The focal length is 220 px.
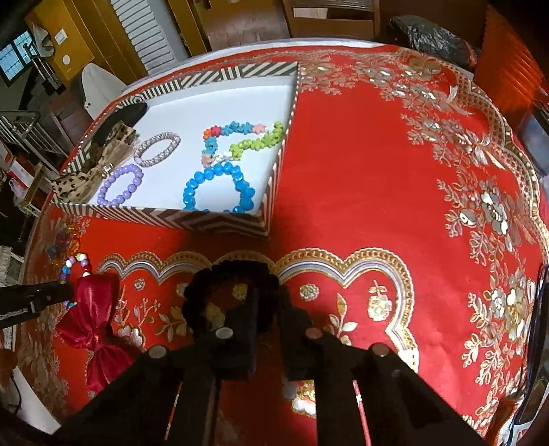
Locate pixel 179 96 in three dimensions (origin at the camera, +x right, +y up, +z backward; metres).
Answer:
(-0.148, 0.206, -0.278)

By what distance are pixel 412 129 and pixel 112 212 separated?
0.319 meters

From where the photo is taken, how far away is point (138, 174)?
0.667 ft

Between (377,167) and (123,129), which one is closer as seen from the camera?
(377,167)

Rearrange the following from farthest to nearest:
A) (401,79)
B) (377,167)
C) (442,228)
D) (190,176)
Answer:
(401,79) → (190,176) → (377,167) → (442,228)

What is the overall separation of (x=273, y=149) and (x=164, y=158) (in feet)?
0.407

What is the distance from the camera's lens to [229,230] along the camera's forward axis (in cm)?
14.7

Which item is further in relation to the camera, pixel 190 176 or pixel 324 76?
pixel 324 76

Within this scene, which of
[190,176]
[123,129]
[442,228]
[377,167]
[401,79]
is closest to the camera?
[442,228]

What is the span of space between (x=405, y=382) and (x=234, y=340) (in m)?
0.066

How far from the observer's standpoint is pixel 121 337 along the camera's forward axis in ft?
0.417

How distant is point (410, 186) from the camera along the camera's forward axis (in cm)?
15.7

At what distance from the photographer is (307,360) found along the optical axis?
0.067 meters

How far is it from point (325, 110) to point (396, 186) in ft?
0.395

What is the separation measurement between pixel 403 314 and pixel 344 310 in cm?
4.3

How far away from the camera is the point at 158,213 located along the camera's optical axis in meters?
0.139

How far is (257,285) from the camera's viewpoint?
0.130 metres

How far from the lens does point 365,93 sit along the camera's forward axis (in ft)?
0.753

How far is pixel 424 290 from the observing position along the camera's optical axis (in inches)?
4.64

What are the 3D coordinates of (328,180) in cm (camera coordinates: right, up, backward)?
(4.4, 3.5, -16.9)

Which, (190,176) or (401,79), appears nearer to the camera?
(190,176)

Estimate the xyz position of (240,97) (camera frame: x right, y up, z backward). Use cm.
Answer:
(-4.2, 16.6, -24.8)

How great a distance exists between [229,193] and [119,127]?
0.685 ft
